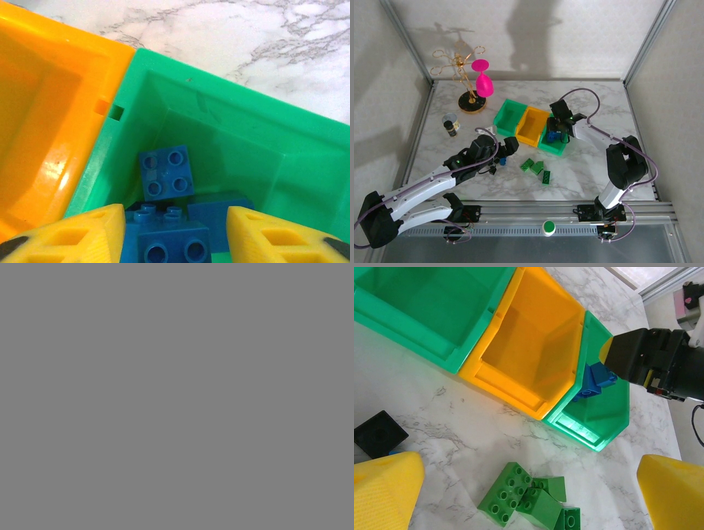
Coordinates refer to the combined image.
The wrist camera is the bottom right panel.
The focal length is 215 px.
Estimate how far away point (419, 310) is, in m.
0.251
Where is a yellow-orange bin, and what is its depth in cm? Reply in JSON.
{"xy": [534, 349], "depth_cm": 34.8}
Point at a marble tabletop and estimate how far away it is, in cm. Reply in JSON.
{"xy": [463, 431], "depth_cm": 24.8}
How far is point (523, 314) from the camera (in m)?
0.349
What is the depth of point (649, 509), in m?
0.087
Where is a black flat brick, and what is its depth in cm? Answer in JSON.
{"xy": [378, 433], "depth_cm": 18.1}
